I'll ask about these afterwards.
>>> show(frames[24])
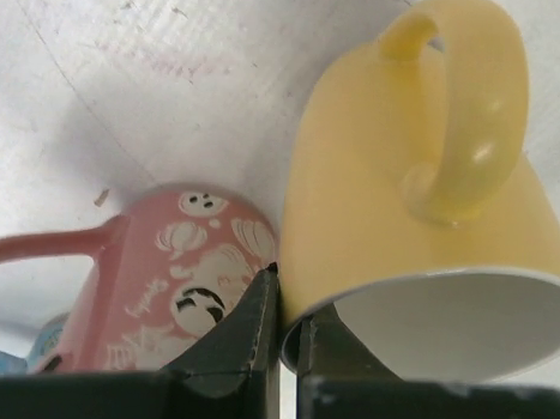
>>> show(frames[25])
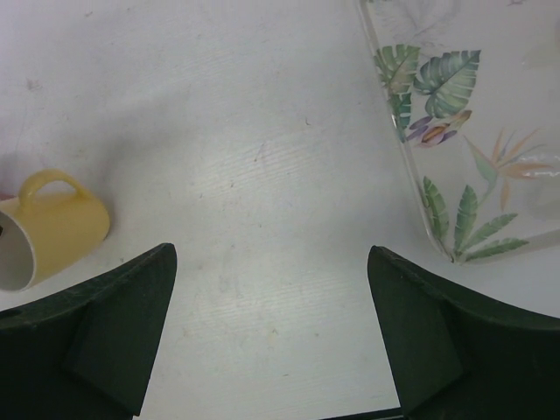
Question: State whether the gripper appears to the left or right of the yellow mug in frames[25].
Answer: right

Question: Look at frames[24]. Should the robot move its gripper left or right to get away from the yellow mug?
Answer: left

